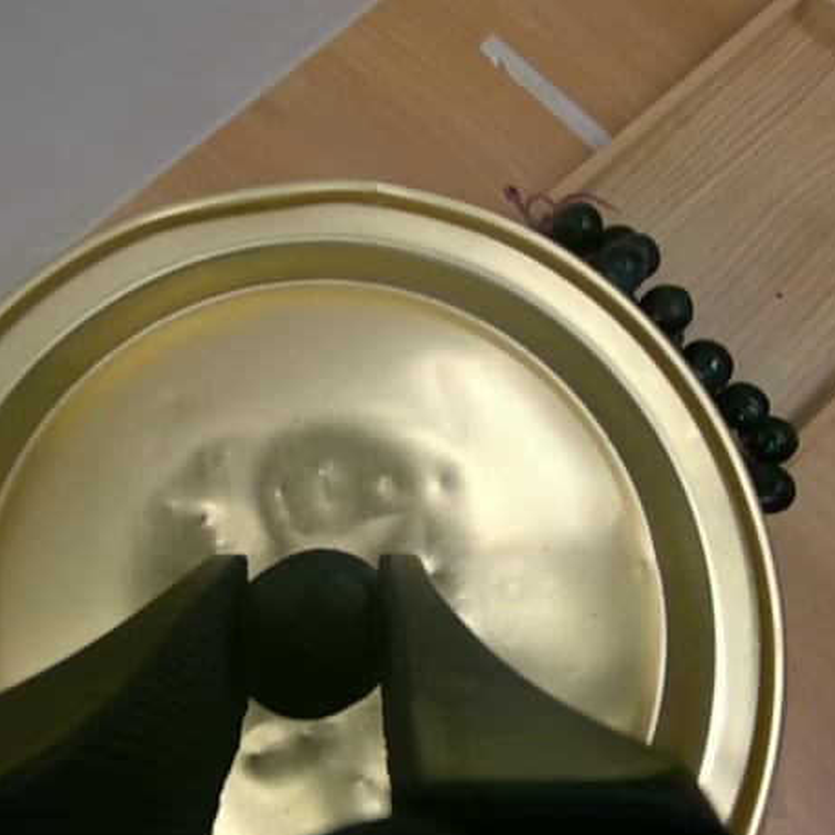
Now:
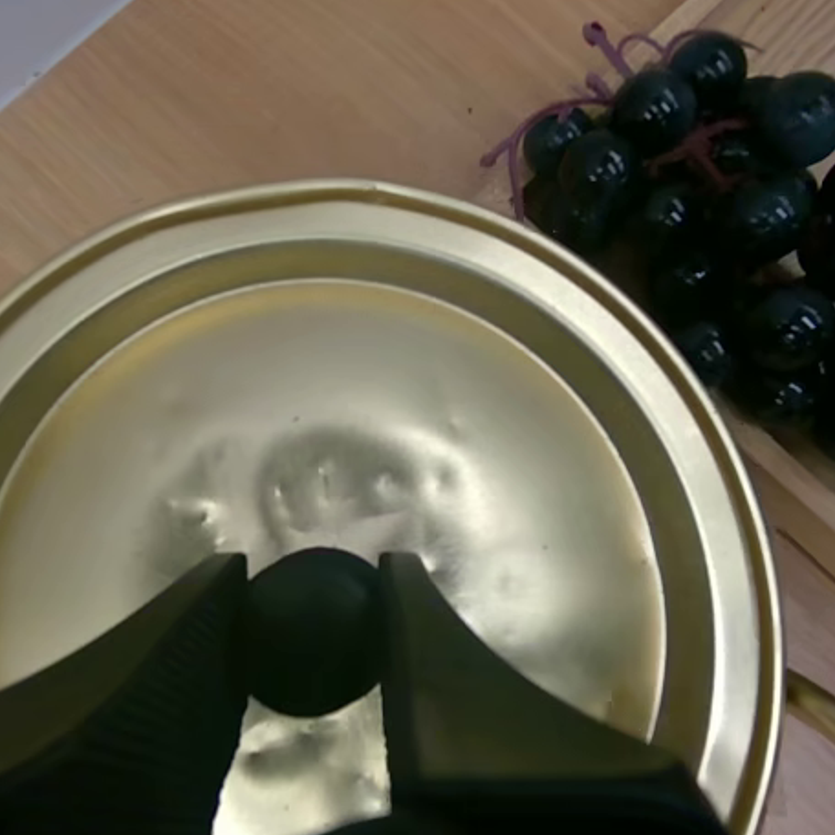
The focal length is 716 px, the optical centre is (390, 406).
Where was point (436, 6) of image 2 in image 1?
[416, 152]
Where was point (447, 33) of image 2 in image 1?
[423, 172]
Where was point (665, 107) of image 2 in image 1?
hidden
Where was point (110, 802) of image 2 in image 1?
on the gripper
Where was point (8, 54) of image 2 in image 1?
[121, 172]
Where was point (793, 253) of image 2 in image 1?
hidden
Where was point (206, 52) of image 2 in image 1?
[257, 177]
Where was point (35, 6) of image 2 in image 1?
[141, 139]
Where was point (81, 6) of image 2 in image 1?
[173, 141]
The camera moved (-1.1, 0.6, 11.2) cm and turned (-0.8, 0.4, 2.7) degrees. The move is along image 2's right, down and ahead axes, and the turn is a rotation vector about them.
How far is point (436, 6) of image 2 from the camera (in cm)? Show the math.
In image 1: (416, 152)
Lens distortion: small
With the camera's turn undone = (416, 152) rotated by (0.8, -0.4, -2.7) degrees = (399, 140)
Shift in y = 140 - 6 = 134 px
Pixels from centre = 140 - 406 = -266 px
Depth = (focal length * move down - pixels from centre * move ahead) / shift = (716 * 0.6 - (-266) * 11.2) / 134 = (429.6 - (-2979.2)) / 134 = 3408.8 / 134 = 25.4 cm
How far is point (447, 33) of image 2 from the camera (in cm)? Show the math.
In image 1: (423, 172)
Lens distortion: small
With the camera's turn undone = (423, 172) rotated by (0.8, -0.4, -2.7) degrees = (407, 160)
Shift in y = 160 - 33 = 127 px
Pixels from centre = 160 - 406 = -246 px
Depth = (focal length * move down - pixels from centre * move ahead) / shift = (716 * 0.6 - (-246) * 11.2) / 127 = (429.6 - (-2755.2)) / 127 = 3184.8 / 127 = 25.1 cm
